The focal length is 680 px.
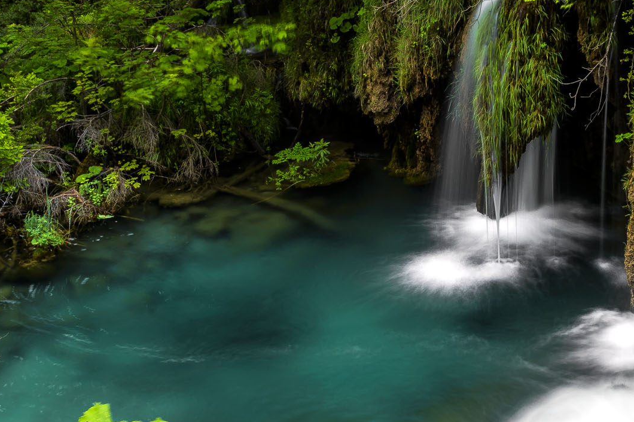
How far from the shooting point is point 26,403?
6724 millimetres

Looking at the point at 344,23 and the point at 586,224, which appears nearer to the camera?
the point at 586,224

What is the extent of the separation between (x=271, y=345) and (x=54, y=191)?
14.5 feet

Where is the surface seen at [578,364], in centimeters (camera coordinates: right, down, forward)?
(225, 129, 586)

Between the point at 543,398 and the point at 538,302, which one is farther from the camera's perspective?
the point at 538,302

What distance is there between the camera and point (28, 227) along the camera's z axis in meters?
9.12

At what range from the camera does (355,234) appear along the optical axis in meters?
8.99

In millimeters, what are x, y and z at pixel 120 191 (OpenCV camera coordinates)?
(-2720, -338, 10005)

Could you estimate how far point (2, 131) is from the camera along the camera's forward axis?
27.6ft

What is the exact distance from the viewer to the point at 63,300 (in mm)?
8290

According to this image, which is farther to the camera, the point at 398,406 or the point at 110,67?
the point at 110,67

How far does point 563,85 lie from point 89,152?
22.5ft

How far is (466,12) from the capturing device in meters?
7.71

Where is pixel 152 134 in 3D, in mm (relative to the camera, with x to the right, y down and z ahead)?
(-2382, -1177, 10279)

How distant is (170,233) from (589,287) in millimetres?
5409

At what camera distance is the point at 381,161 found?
35.3 ft

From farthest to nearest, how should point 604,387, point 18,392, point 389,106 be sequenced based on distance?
point 389,106, point 18,392, point 604,387

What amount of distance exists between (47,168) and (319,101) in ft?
13.0

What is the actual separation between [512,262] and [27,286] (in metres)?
5.63

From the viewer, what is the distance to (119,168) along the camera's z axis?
10034 millimetres

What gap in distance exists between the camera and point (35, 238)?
9.06 meters

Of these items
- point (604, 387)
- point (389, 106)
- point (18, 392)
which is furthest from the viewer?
point (389, 106)

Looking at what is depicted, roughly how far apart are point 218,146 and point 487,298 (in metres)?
5.21
